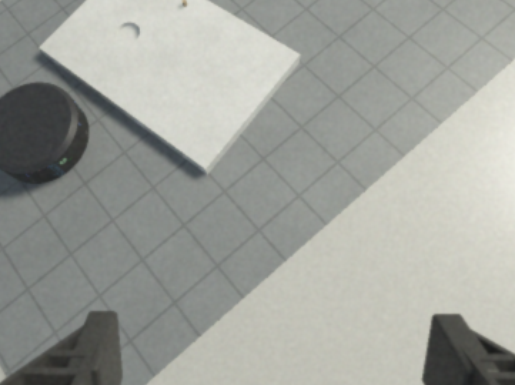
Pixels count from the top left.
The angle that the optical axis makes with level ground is 73°.
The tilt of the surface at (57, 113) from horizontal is 0°.
